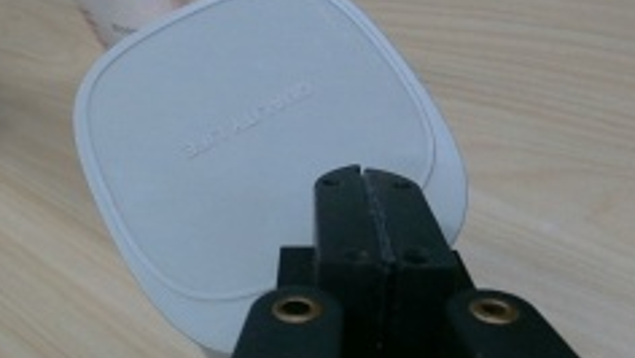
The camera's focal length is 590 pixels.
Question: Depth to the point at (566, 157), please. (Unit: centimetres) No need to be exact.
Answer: 27 centimetres

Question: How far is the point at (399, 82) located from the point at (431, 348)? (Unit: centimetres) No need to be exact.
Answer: 6 centimetres

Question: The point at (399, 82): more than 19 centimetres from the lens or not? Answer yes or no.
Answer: No

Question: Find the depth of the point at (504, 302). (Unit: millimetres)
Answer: 72 millimetres

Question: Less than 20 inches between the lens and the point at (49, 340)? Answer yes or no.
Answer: Yes

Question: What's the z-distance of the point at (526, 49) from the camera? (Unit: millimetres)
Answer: 326 millimetres

